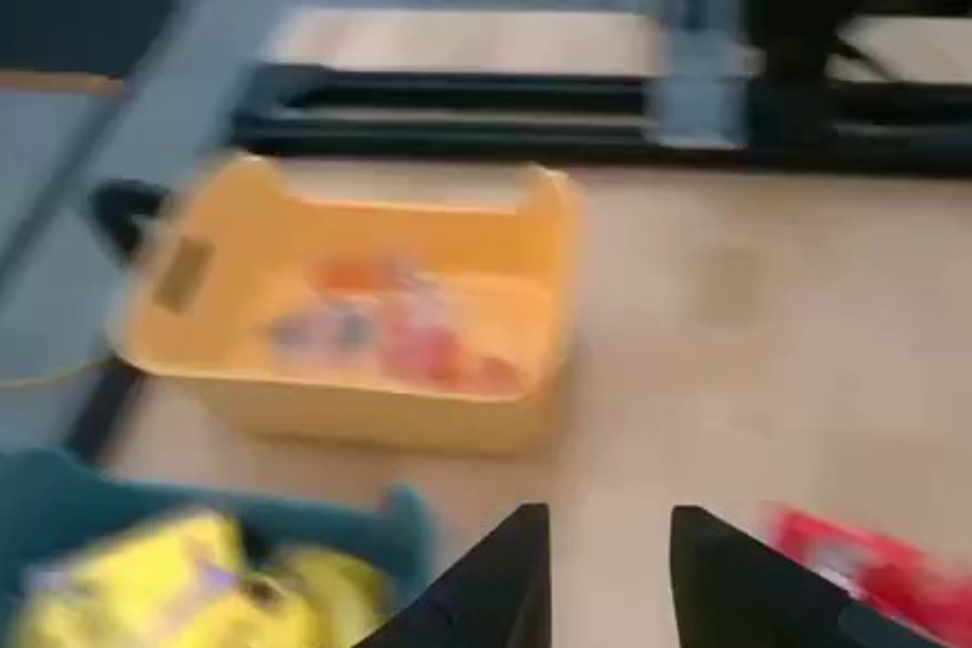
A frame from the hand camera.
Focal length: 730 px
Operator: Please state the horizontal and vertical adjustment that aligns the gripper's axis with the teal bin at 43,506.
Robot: left by 22.7 cm and down by 8.6 cm
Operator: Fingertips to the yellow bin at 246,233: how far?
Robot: 35.8 cm
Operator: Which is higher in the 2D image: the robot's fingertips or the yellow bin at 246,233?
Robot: the yellow bin at 246,233
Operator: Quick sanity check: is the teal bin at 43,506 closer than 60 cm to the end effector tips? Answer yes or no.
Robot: yes
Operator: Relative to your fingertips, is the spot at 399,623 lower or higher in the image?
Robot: lower
